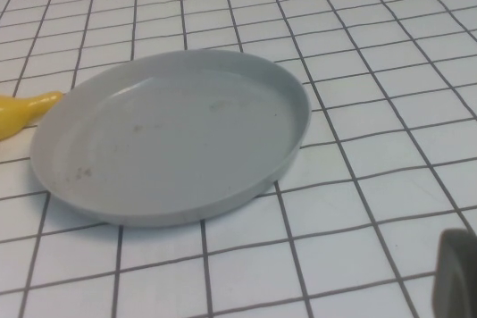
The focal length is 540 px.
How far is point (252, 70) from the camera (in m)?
0.452
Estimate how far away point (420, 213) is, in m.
0.331
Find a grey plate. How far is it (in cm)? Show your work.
Location: (171, 138)
Opposite edges: (35, 173), (309, 104)
Size in the image = sqrt((309 - 35)**2 + (173 - 104)**2) = 283 px
Physical size ~ 19.4 cm
Depth = focal length * physical size / size in the image = 540 * 19.4 / 283 = 37.0 cm
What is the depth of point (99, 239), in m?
0.333
